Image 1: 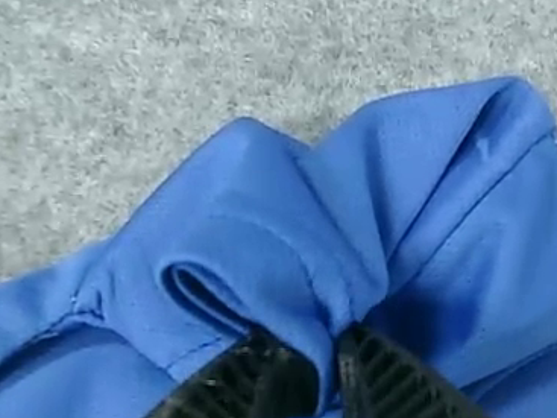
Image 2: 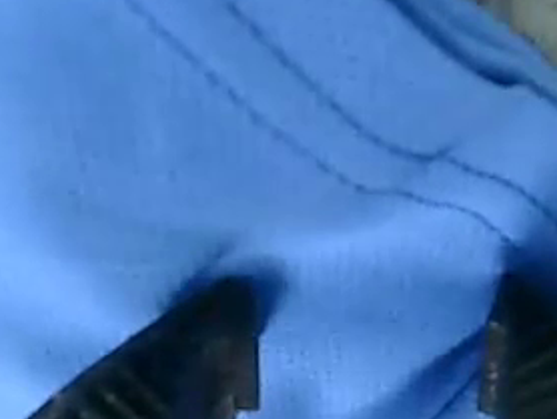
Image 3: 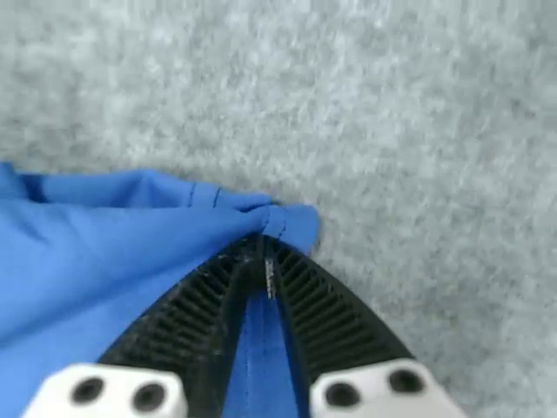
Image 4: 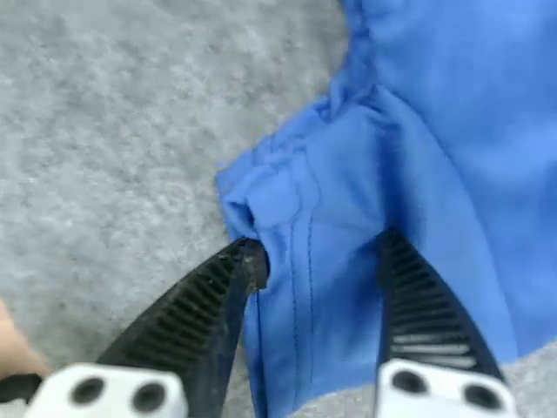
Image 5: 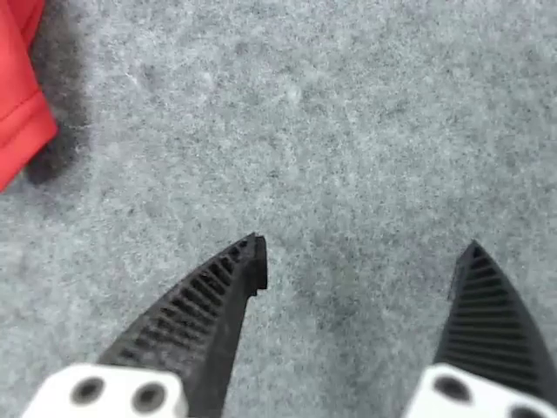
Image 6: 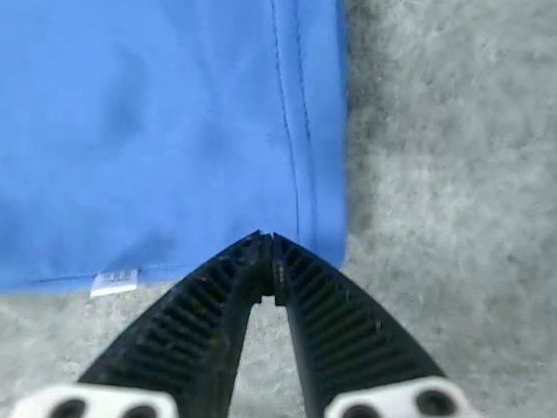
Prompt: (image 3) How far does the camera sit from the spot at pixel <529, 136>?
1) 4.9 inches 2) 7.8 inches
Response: 1

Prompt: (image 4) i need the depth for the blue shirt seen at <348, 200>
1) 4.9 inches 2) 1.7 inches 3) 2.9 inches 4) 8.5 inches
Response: 1

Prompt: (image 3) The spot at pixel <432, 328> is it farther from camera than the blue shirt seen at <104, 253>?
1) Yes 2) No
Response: 1

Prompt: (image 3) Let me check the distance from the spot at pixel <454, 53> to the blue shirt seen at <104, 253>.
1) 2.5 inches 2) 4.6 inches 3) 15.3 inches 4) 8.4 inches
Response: 2

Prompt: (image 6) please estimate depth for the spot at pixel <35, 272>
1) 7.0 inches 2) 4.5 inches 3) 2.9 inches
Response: 1

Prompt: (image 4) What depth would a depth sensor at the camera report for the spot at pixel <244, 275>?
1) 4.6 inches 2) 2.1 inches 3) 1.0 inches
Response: 1

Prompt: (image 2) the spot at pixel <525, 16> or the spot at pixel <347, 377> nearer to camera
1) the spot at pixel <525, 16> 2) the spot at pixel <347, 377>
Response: 1

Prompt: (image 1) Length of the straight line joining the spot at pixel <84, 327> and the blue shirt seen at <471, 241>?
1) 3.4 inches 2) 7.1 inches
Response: 1

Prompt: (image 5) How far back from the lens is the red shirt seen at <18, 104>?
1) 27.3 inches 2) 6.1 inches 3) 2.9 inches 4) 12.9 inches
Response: 2

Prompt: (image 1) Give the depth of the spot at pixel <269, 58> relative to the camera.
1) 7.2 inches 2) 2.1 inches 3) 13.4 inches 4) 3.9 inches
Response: 1

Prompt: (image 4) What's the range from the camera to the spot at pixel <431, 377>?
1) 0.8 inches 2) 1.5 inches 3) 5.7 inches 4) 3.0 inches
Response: 4

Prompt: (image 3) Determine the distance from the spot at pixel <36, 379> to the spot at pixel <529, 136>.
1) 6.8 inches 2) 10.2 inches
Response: 1

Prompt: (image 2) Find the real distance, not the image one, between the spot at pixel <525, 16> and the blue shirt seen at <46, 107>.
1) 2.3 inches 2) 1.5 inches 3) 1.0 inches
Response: 1

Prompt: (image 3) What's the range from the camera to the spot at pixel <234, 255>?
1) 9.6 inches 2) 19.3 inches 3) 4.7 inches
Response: 3

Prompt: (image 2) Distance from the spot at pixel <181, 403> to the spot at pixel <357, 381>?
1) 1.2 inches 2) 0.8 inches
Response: 1

